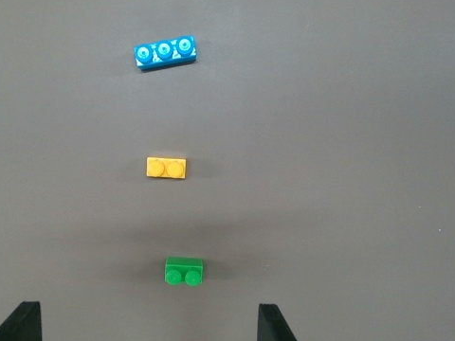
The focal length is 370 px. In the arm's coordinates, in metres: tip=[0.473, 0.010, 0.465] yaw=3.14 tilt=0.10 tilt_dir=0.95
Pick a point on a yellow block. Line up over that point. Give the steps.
Yellow block: at (167, 168)
Where the gripper would land: (183, 166)
Offset right in the image ≈ -0.025 m
Offset up in the image ≈ -0.002 m
Image right, in the arm's axes = (cos(yaw), sin(yaw)) = (cos(3.14), sin(3.14)) = (-1.000, 0.002)
Image up, in the arm's axes = (-sin(yaw), cos(yaw)) = (-0.002, -1.000)
Move = offset right · image right + offset up · image up = -0.025 · (-1.000, 0.002) + (-0.002) · (-0.002, -1.000) = (0.025, 0.002) m
New position = tip + move = (0.473, 0.010) + (0.025, 0.002) = (0.498, 0.012) m
Distance to move = √(0.025² + 0.002²) = 0.025 m
Already lined up (within 0.02 m)? 0.025 ≥ 0.02, so no
